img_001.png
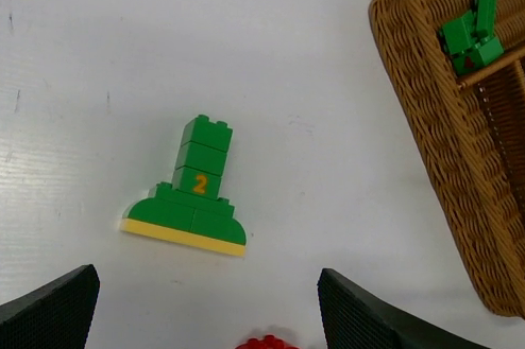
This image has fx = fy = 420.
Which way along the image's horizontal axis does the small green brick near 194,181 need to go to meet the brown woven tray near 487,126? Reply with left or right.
Right
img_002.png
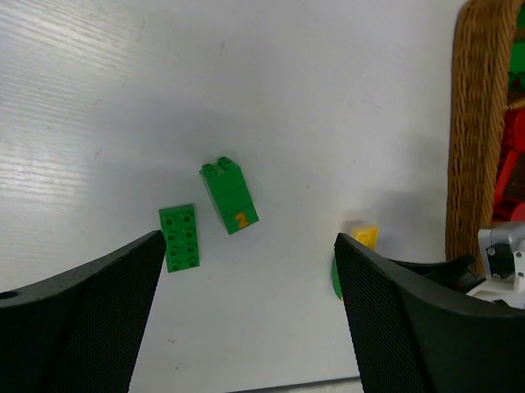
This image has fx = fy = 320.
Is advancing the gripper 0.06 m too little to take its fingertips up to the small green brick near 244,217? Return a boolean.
True
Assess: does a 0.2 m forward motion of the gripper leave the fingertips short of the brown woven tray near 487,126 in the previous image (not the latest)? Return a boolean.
True
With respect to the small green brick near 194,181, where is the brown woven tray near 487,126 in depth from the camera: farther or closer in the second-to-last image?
Farther
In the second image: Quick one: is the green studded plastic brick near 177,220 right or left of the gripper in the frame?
Left
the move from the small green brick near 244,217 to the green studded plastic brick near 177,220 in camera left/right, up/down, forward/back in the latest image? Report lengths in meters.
0.061 m to the left; 0.003 m down; 0.001 m forward
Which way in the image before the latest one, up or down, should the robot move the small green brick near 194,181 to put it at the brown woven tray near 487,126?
Up
